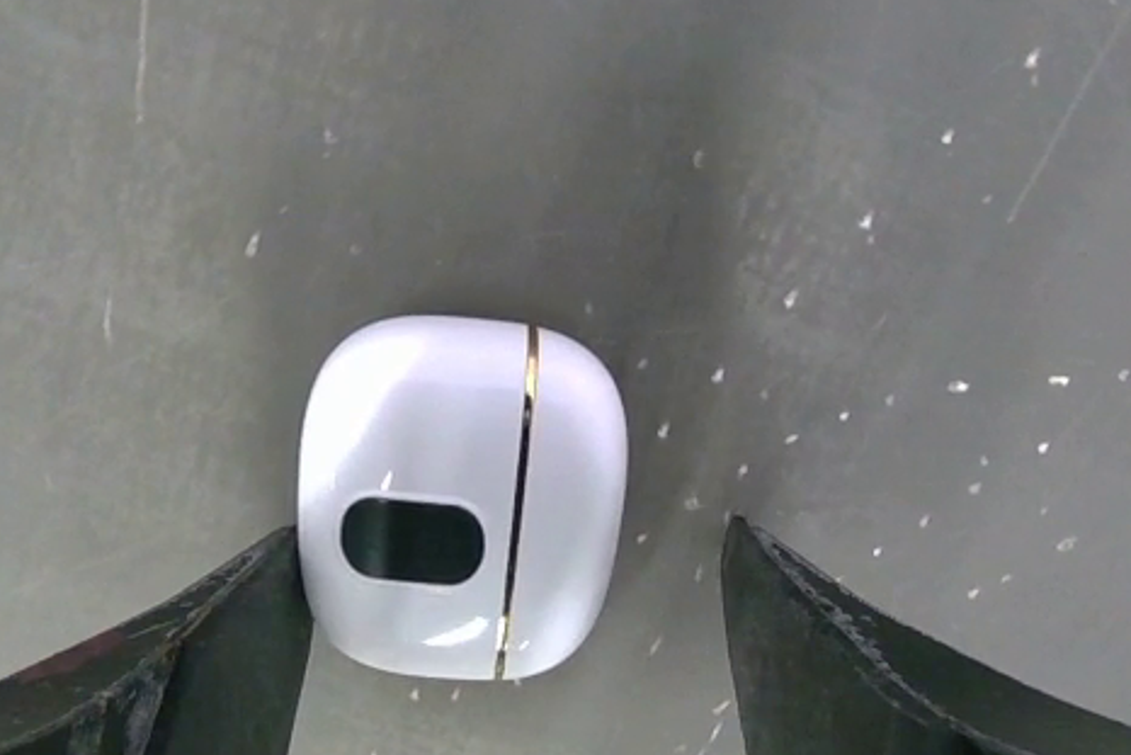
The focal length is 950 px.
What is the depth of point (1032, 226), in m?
0.137
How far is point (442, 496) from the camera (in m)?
0.125
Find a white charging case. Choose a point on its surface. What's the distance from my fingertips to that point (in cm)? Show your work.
Where the fingertips would meet: pixel (519, 545), depth ≈ 14.9 cm
White charging case: pixel (464, 450), depth ≈ 12.4 cm
Ahead = object depth − fingertip depth = 12.4 − 14.9 = -2.5 cm
Right of the fingertips ≈ -0.7 cm
Down from the fingertips ≈ -1.6 cm
Straight-line distance = √(ahead² + right² + down²) = √((-2.5)² + (-0.7)² + (-1.6)²) = 3.0 cm
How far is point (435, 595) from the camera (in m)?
0.131
